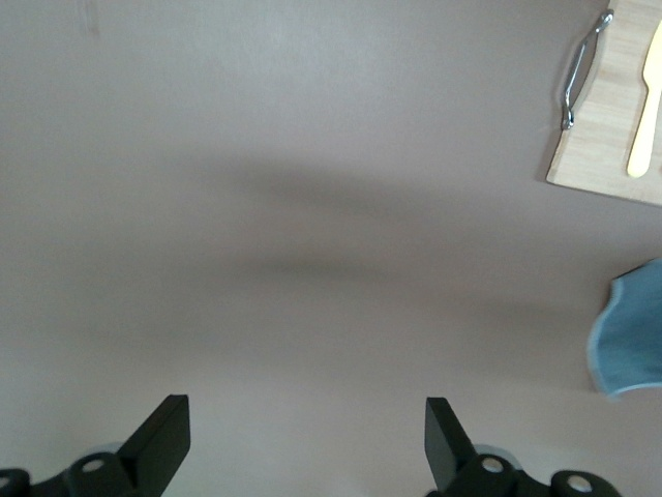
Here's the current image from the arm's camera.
What's the z-distance of the cloth @ <631, 331> from the camera?
Answer:
53.7 cm or so.
Now determine: the spot at pixel <411, 412> or the spot at pixel <378, 171>, which is farther from the camera?
Answer:
The spot at pixel <411, 412> is deeper.
Does the spot at pixel <351, 443> lie farther from the camera than the spot at pixel <164, 120>? Answer yes or no.
Answer:
Yes.
From the camera's point of view, is the spot at pixel <288, 325> more than 40 cm away? Answer yes or no.
Answer:
Yes.
